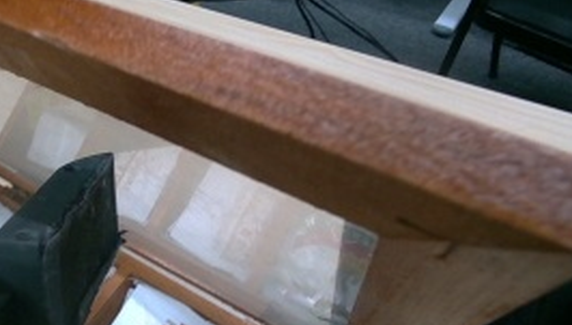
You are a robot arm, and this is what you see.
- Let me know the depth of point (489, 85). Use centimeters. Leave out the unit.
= 145.7
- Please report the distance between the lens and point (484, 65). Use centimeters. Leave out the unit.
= 152.5
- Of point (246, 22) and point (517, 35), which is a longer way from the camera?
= point (517, 35)
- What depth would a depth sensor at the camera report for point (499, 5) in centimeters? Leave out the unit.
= 97.9
